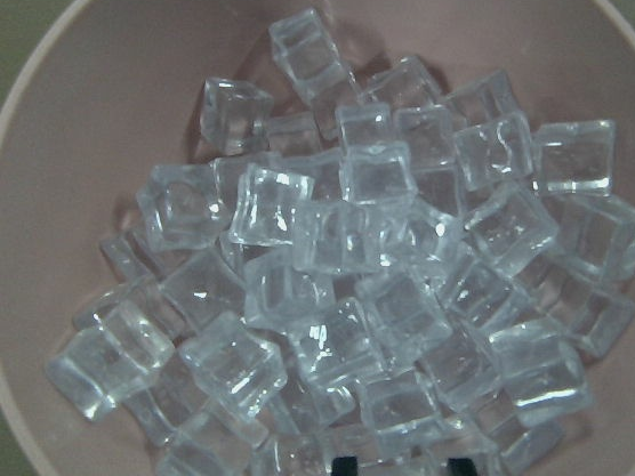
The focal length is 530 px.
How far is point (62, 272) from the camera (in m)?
0.160
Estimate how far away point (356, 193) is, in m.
0.178
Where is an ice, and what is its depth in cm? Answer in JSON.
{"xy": [234, 113], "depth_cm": 19.2}
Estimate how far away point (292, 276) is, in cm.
16.9
